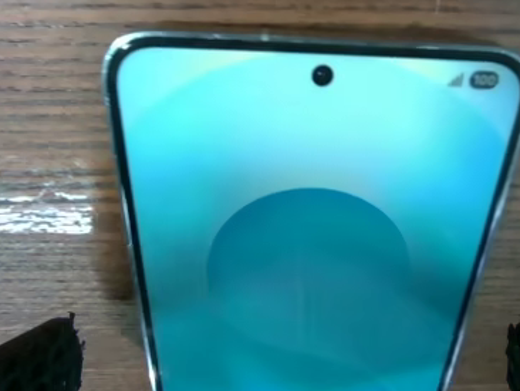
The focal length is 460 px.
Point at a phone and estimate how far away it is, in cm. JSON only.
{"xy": [317, 152], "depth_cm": 8.4}
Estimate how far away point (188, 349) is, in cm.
10.7
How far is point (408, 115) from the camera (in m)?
0.08
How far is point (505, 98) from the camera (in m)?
0.08
